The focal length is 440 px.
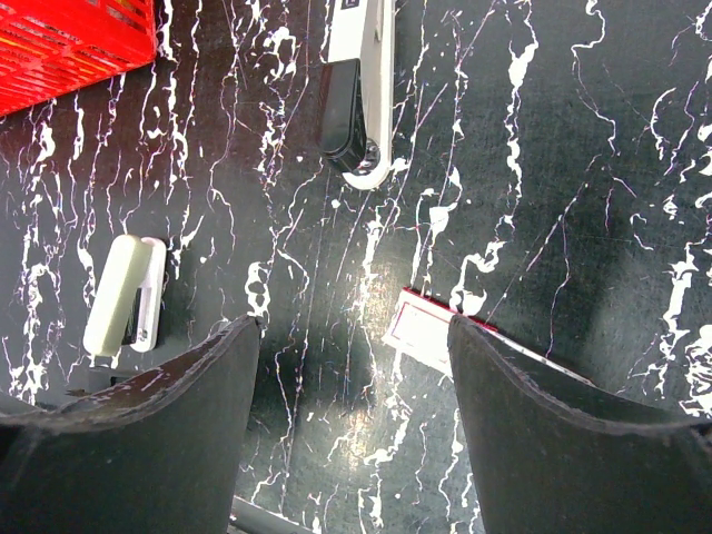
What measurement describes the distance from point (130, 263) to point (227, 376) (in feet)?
1.000

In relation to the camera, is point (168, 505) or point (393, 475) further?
point (393, 475)

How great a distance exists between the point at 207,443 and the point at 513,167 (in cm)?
25.0

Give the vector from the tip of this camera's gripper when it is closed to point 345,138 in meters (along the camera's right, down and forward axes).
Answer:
(-0.007, -0.099, 0.112)

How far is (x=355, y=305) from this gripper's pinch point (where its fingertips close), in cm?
17.5

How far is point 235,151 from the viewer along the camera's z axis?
368 mm

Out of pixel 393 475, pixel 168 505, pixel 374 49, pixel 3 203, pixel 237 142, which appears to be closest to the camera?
pixel 168 505

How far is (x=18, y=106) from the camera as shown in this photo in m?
0.460

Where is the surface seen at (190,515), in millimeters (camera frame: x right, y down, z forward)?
(-34, 49, 87)

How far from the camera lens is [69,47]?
1.147ft

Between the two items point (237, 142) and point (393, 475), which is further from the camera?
point (237, 142)

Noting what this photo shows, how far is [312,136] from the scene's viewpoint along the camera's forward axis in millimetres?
338

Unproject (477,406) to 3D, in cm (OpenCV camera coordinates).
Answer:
(3.0, 3.5, 11.2)

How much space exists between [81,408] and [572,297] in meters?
0.263

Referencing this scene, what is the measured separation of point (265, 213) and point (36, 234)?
307 millimetres

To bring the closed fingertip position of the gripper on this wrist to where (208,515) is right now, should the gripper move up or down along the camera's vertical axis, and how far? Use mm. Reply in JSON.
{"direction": "down", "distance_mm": 35}

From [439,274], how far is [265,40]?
9.43 inches

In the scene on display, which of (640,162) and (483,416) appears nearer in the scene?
(483,416)

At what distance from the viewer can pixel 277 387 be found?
35.2cm

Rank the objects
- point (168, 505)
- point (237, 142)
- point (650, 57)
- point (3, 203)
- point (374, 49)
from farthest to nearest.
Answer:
point (3, 203) > point (237, 142) > point (374, 49) > point (650, 57) > point (168, 505)

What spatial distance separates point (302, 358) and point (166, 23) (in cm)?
33.1

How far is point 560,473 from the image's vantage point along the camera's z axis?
2.66 inches

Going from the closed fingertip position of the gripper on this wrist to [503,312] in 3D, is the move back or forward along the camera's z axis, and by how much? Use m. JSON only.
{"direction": "forward", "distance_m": 0.133}

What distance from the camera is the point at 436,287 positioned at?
0.300 meters

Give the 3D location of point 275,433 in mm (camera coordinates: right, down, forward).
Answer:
(-69, 132, 354)

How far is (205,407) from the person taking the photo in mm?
94

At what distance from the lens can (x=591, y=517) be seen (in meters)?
0.064
